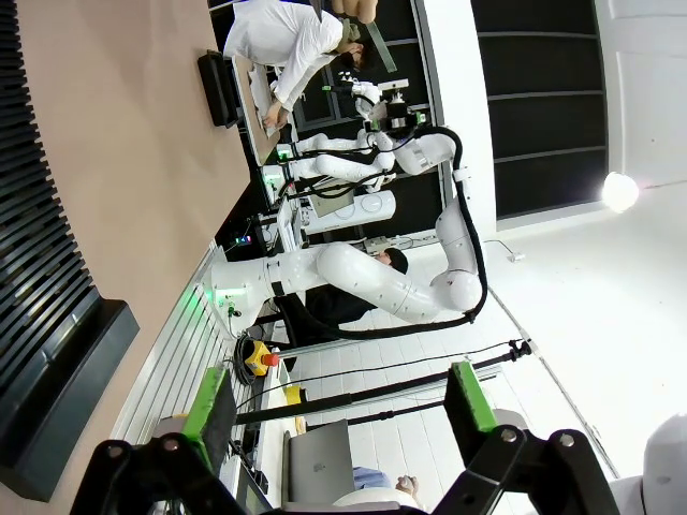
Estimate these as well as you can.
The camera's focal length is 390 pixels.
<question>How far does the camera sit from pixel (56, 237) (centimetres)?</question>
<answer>23.2 centimetres, roughly.</answer>
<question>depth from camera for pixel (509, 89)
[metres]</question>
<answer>Roughly 4.495 metres from the viewpoint.</answer>
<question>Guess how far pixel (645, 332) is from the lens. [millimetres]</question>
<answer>3032 millimetres.</answer>
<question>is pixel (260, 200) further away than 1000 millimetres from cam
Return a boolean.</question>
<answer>True</answer>
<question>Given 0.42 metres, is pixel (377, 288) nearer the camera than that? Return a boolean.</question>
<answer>False</answer>
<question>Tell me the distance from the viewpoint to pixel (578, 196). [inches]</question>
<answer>207.7 inches.</answer>
